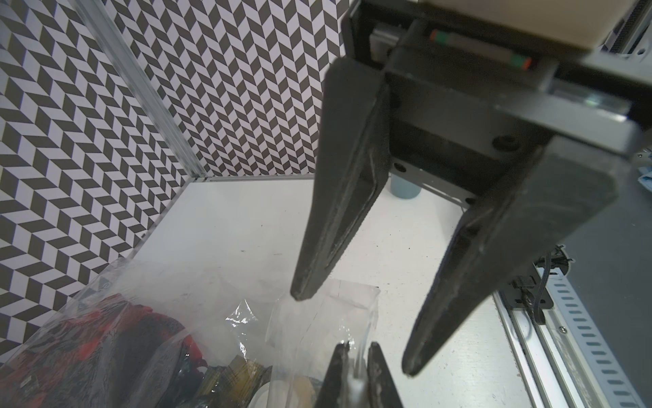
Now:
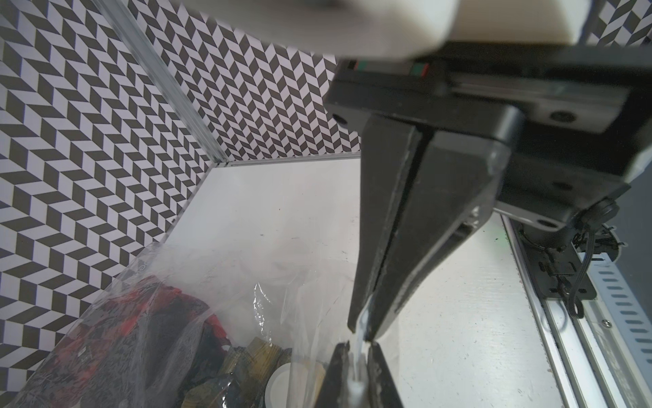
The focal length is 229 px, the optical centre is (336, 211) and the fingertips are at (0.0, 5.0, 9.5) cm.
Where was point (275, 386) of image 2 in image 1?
[259, 403]
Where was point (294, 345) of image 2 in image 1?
[277, 362]
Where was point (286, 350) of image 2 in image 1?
[268, 368]
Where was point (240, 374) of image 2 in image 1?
[222, 393]
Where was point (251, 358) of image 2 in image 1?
[234, 376]
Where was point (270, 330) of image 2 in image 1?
[254, 349]
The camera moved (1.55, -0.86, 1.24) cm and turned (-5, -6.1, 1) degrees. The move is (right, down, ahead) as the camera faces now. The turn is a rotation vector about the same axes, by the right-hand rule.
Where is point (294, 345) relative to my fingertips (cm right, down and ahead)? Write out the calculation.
In image 1: (277, 362)
Lens distortion: small
With the camera's turn undone = (277, 362) rotated by (5, 6.1, -1) degrees = (307, 333)
Shift in x = 307 − 294 = 13 px
Pixels from centre = 307 − 336 = -29 px
Depth = (focal length × move right − pixels from centre × move ahead) / shift = (229 × 1.55 − (-29) × 1.24) / 13 = (354.95 − (-35.96)) / 13 = 390.91 / 13 = 30.1 cm
Right of the camera ≈ -5.7 cm
Down from the camera ≈ 16.6 cm
Offset = (right, down, depth) − fingertips = (-5.7, 16.6, 30.1) − (0.0, 5.0, 9.5) = (-5.7, 11.6, 20.6) cm
Between the fingers? no
